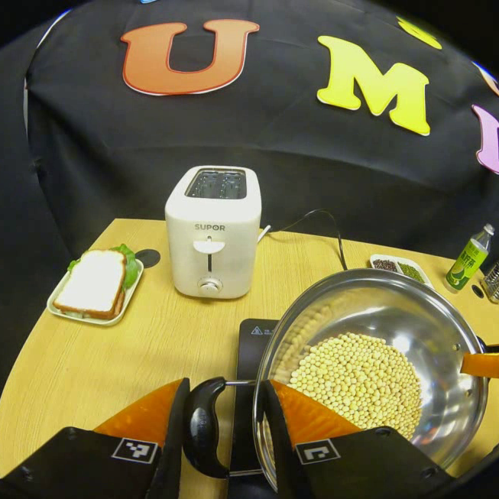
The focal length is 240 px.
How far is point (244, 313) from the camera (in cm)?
33.2
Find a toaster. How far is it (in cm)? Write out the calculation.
Position in the image: (213, 230)
Opposite edges: (166, 232), (259, 232)
Span in pixels = 259 - 166 = 93 px
True span ~ 10.7 cm
Depth = focal length * true span / span in pixels = 240 * 10.7 / 93 = 27.6 cm
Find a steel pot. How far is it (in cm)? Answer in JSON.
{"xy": [419, 321], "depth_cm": 21.6}
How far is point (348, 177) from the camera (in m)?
0.500
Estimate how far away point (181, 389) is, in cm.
12.8
